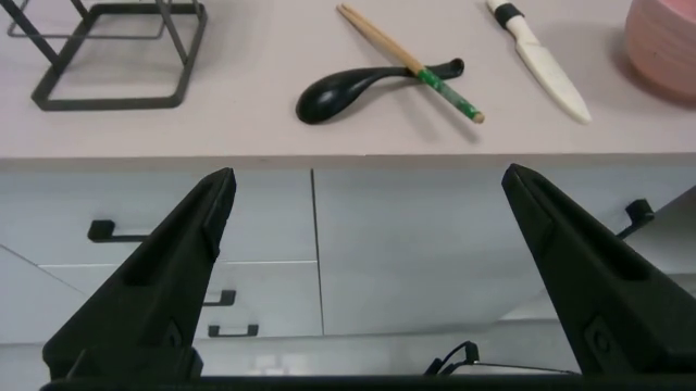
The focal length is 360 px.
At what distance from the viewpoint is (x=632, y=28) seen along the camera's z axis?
0.315 metres

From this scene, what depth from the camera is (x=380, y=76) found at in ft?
0.956

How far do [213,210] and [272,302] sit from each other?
1.782ft

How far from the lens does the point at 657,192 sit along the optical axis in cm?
36.5

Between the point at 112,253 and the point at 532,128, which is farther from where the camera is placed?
the point at 112,253

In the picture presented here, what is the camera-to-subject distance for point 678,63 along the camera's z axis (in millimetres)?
290

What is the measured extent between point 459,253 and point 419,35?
27.4 centimetres

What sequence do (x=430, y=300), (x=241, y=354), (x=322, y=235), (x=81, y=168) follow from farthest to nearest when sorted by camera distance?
(x=241, y=354), (x=430, y=300), (x=322, y=235), (x=81, y=168)

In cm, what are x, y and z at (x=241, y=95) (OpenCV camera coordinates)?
(-8.9, -9.1, 31.0)

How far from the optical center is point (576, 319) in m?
0.088

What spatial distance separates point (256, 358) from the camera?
35.11 inches

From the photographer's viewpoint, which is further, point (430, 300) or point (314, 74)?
point (430, 300)

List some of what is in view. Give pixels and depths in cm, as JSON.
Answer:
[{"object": "drawer fronts", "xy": [117, 252], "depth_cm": 44.4}]

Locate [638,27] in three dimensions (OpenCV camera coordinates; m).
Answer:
(0.258, -0.149, 0.305)

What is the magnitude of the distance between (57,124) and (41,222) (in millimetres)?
151

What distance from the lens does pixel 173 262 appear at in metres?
0.085

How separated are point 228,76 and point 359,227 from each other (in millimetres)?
202

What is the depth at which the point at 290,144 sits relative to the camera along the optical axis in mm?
276
